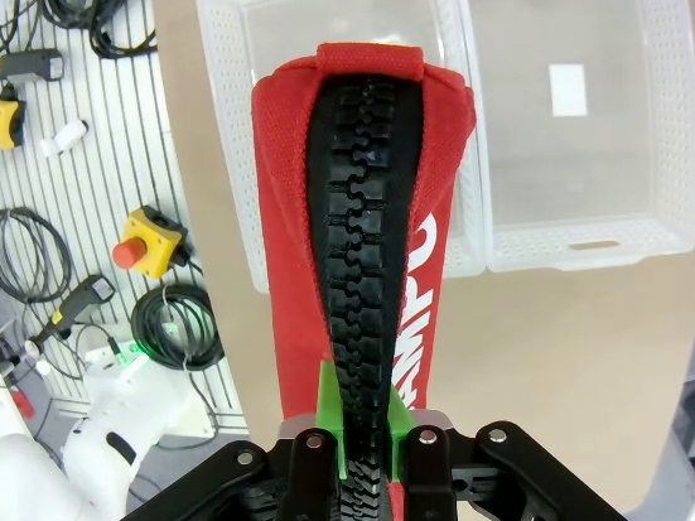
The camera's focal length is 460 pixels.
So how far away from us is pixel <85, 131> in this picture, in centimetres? 59.8 centimetres
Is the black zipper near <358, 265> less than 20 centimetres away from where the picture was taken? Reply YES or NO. YES
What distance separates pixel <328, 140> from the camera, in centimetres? 10.2 centimetres
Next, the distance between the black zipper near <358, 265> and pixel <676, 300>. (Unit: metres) 0.510 metres
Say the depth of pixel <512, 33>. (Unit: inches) 14.7 inches
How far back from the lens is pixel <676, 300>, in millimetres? 437 millimetres
